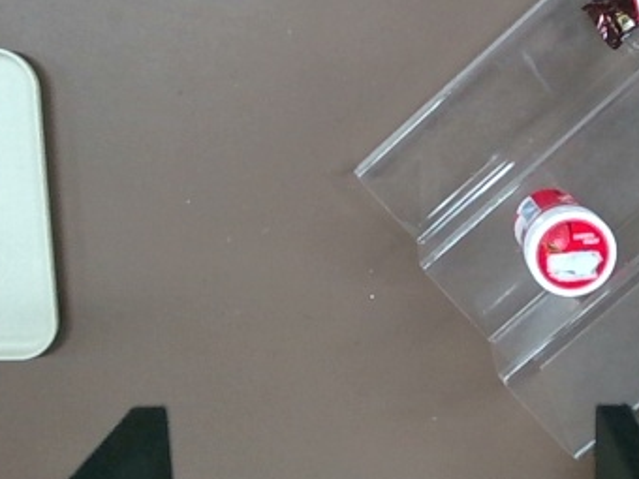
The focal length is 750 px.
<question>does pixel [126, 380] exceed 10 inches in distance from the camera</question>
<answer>Yes</answer>
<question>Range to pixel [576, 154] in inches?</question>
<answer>Around 22.3 inches</answer>
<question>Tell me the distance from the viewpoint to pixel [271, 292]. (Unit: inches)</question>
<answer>Around 25.2 inches</answer>
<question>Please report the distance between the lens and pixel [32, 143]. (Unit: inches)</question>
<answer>Around 25.1 inches</answer>
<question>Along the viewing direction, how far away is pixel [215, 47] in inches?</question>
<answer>Around 23.5 inches</answer>
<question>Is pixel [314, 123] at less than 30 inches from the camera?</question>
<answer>Yes</answer>
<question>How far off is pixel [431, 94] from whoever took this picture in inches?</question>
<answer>Around 22.8 inches</answer>
